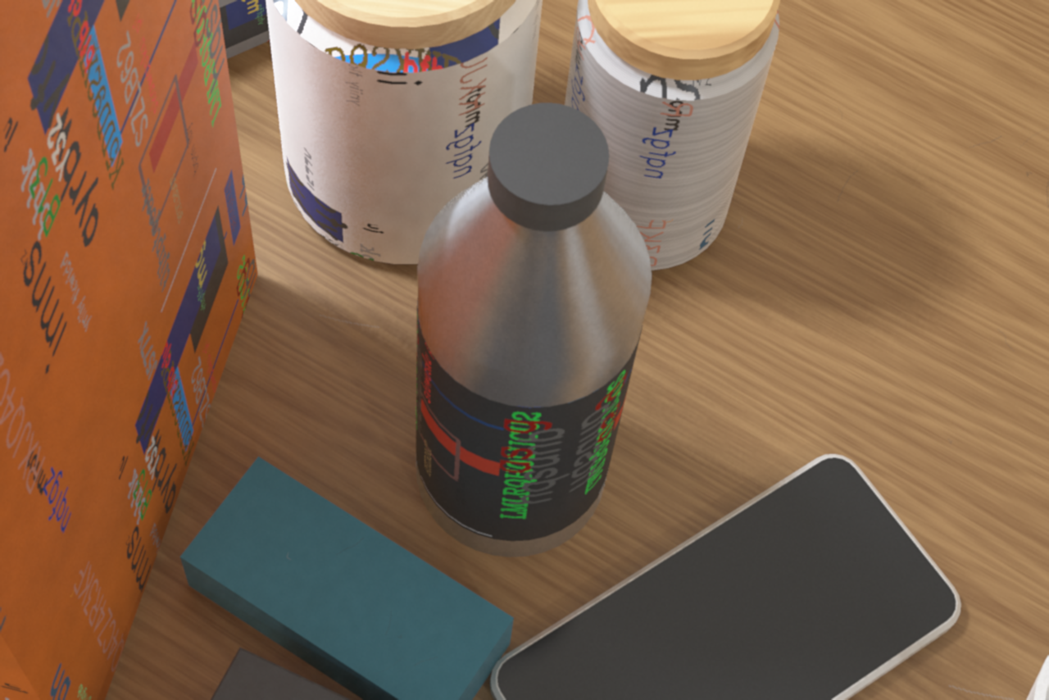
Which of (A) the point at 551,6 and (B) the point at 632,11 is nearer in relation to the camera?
(B) the point at 632,11

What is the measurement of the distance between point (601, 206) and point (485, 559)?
178 mm

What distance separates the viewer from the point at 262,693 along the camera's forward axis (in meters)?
0.568

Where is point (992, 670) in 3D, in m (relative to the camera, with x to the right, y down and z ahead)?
(0.154, 0.105, 0.628)

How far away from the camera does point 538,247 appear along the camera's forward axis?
19.20 inches

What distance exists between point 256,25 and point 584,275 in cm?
26.4

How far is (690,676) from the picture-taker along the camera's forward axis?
24.12 inches

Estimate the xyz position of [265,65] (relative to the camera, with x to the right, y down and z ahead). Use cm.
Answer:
(-9.8, -10.7, 72.0)

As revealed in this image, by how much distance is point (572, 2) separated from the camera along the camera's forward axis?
74.1 cm

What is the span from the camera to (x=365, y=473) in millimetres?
647

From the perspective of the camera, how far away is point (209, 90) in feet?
1.808

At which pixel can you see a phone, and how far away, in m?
[753, 606], 0.624 m

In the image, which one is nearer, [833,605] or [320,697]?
[320,697]

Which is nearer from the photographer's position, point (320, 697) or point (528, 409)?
point (528, 409)

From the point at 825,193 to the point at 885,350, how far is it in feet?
0.220

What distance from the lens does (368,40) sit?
1.856 feet

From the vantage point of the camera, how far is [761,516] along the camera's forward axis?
2.096ft

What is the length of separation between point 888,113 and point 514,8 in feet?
0.666
